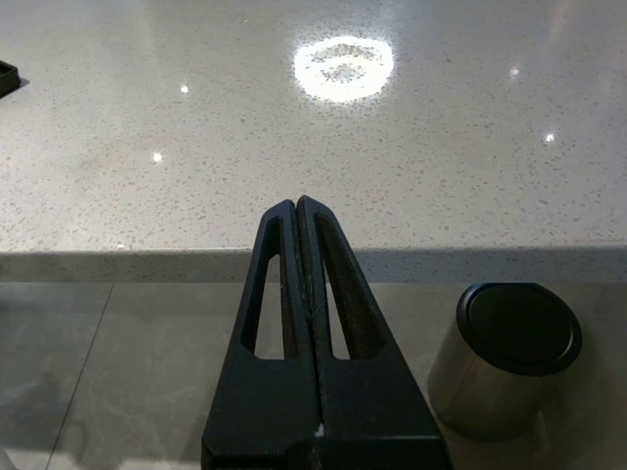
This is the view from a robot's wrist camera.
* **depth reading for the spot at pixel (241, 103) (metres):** 0.427
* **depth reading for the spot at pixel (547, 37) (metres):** 0.475
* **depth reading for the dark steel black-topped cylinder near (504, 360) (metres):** 0.812
